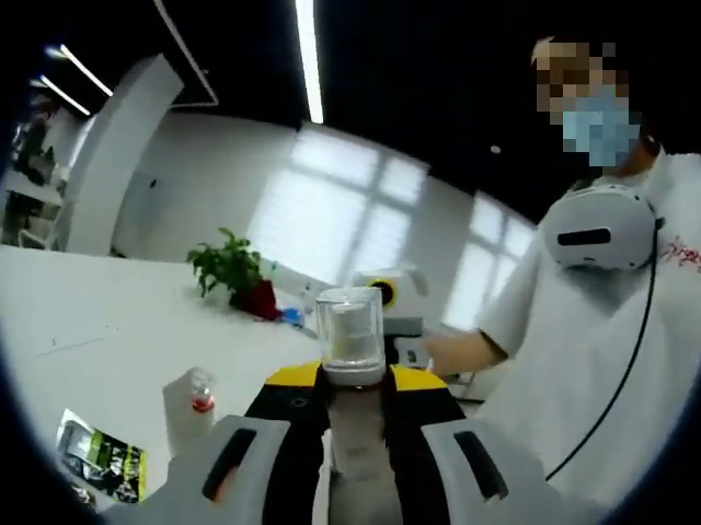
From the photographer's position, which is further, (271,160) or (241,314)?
(271,160)

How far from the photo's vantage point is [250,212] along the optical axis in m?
2.443

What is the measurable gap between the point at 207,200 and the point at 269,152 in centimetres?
97.7

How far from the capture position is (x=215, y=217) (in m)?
2.381

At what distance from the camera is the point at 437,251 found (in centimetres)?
264.9

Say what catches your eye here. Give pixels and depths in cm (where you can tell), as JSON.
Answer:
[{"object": "green sachet", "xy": [101, 463]}, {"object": "white counter", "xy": [99, 328]}, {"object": "squeeze tube", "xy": [200, 397], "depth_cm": 21.1}, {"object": "white shirt", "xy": [612, 361]}, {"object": "pump bottle", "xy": [352, 348], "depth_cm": 9.1}, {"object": "potted plant", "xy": [233, 272], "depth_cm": 90.9}]

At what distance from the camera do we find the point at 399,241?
2.614 meters

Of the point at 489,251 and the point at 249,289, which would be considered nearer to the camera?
the point at 249,289

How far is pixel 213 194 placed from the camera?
7.824 feet

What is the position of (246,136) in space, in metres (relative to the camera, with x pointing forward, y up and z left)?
(2.473, 1.629, 1.408)

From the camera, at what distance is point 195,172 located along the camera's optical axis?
2.356m

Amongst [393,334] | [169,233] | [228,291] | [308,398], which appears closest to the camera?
[308,398]

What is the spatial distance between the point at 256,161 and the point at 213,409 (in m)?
2.849

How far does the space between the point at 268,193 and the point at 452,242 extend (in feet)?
7.463

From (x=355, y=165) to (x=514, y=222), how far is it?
2397mm

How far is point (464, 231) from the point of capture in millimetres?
2697

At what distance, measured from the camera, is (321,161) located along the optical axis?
2.570m

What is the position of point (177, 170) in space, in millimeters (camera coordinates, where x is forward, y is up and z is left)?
(2314, 1249, 2429)
